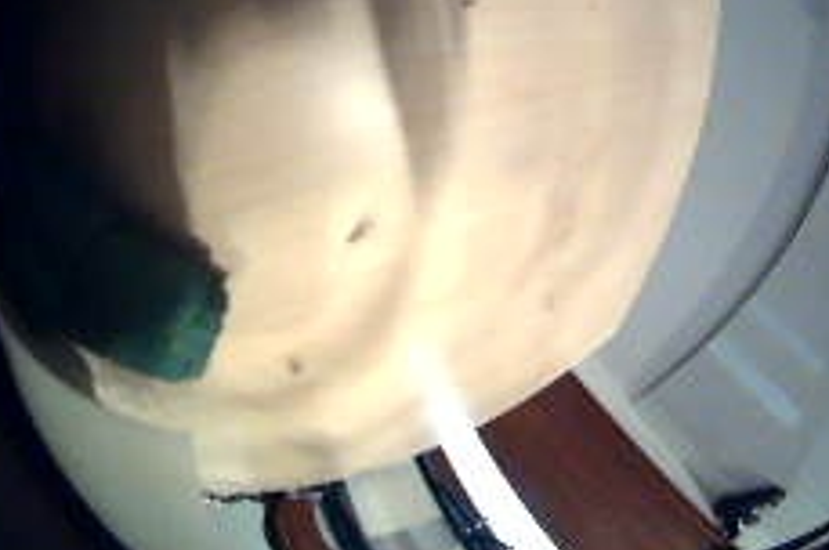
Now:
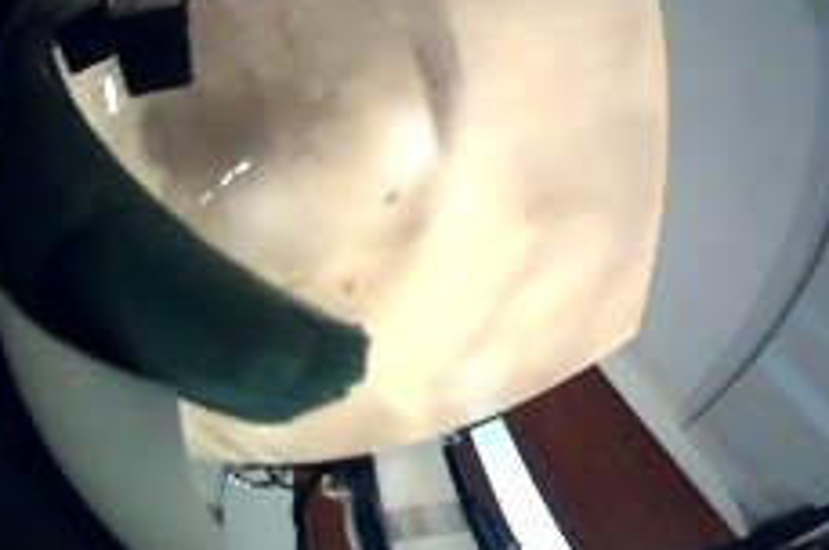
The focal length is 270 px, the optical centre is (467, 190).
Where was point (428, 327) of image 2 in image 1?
[414, 389]
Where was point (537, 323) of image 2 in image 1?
[538, 353]
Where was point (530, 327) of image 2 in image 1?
[530, 358]
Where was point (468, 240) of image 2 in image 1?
[484, 289]
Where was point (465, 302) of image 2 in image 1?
[465, 356]
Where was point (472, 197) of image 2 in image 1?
[502, 229]
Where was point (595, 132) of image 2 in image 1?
[656, 131]
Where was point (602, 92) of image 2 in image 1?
[672, 79]
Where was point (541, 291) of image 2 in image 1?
[551, 323]
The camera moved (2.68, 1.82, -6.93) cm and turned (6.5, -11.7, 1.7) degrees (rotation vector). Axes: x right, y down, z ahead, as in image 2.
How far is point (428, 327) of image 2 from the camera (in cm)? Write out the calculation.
Match in image 1: (414, 389)
Lens distortion: too large to triangulate
Estimated depth ≈ 17.7 cm
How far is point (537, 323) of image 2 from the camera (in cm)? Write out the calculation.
Match in image 1: (538, 353)
Lens distortion: too large to triangulate
Estimated depth ≈ 21.3 cm
